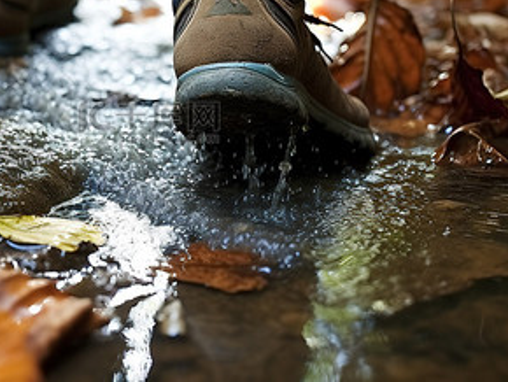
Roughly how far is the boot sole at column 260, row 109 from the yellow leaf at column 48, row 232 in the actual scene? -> 15.5 cm
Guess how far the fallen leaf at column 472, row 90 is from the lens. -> 80.1 cm
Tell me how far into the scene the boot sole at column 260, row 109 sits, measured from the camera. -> 66.6 cm
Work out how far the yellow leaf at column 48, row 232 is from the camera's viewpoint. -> 63.8 cm
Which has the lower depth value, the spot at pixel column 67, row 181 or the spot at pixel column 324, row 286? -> The spot at pixel column 324, row 286
